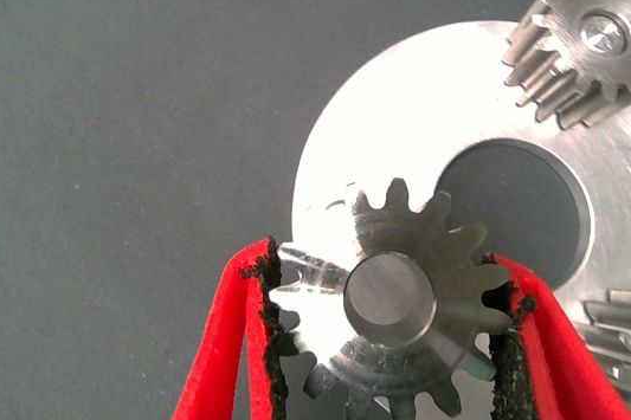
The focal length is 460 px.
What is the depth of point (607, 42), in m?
0.126
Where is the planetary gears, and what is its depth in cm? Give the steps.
Pixel: (397, 307)
Opposite edges: (294, 343), (499, 266)
Size in the image = sqrt((499 - 294)^2 + (343 - 266)^2) = 219 px
Real size ≈ 3.7 cm
Distance = focal length * real size / size in the image = 460 * 3.7 / 219 = 7.8 cm
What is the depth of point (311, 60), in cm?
16.1
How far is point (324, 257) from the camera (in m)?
0.078
